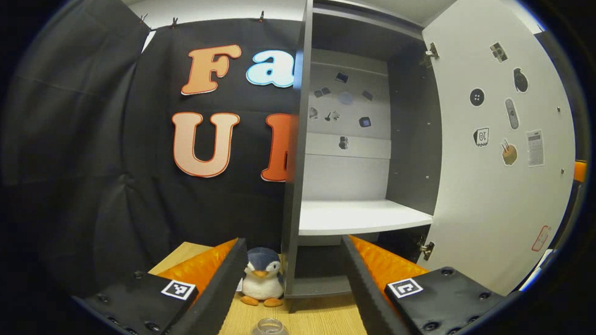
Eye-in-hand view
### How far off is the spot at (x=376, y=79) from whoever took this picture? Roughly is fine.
0.66 meters.

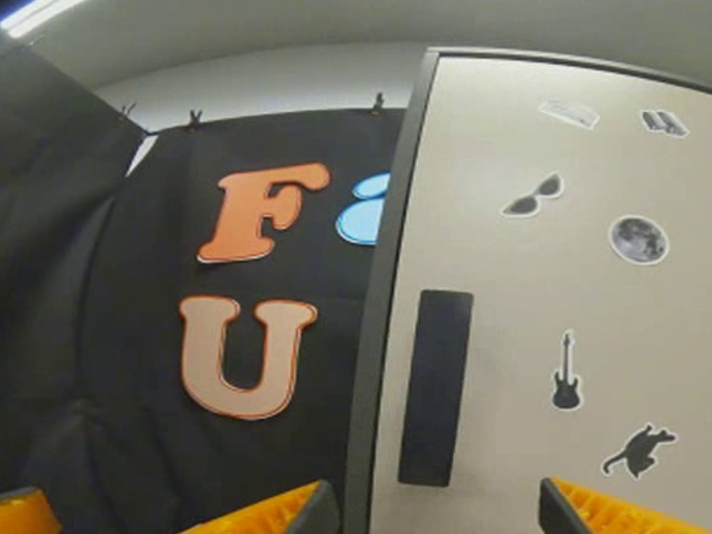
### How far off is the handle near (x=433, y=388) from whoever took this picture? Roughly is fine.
0.25 meters.

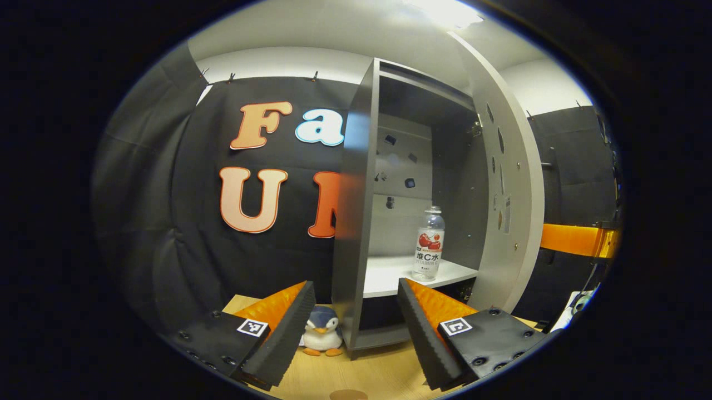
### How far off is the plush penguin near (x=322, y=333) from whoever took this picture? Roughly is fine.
0.31 meters.

